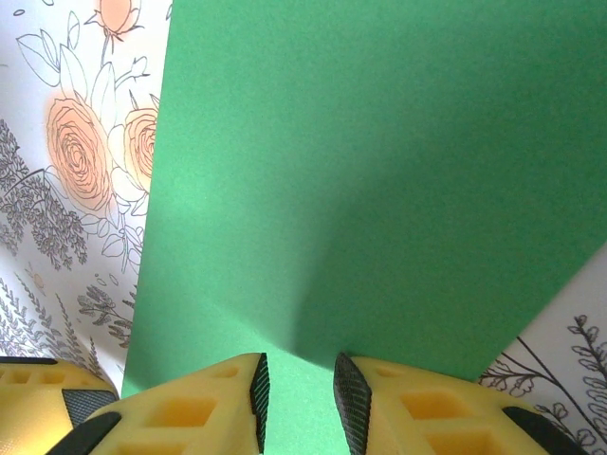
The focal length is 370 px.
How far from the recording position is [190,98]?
92 mm

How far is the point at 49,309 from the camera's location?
185mm

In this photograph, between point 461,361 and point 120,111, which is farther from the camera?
point 120,111

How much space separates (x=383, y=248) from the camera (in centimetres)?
7.6

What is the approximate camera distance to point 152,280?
126mm

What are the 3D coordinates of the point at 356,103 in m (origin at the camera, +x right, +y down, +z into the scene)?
(0.009, -0.023, 0.070)

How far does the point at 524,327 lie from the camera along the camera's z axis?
0.215ft

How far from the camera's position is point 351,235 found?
7.9cm

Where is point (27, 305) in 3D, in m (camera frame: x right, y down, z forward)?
(-0.154, 0.043, 0.201)

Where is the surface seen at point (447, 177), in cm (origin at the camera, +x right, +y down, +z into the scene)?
(2.5, -0.9, 6.5)

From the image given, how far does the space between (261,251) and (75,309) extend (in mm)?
123

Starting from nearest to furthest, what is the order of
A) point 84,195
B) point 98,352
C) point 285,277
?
point 285,277 → point 84,195 → point 98,352

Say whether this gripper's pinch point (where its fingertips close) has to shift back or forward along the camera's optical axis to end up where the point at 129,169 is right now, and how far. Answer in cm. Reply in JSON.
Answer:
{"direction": "forward", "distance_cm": 2.1}

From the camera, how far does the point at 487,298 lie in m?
0.068

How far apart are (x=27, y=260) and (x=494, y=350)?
0.681 feet

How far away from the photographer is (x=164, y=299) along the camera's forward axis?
0.125 meters

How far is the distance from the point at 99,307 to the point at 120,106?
89 millimetres

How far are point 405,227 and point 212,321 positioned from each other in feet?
0.230

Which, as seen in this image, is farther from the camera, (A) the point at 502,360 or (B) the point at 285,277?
(B) the point at 285,277

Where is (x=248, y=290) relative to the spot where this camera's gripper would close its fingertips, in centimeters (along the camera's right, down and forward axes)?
(-1.7, -1.8, 0.8)

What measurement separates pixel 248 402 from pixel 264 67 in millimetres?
67

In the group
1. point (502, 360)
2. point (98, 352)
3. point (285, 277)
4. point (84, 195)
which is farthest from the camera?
point (98, 352)

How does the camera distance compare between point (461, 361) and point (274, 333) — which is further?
point (274, 333)

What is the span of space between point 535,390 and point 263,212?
6.7cm

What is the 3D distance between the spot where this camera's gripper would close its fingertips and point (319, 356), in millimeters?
3

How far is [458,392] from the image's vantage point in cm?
6.9

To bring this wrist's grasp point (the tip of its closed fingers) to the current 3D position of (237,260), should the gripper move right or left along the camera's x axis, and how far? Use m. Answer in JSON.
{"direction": "left", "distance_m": 0.020}
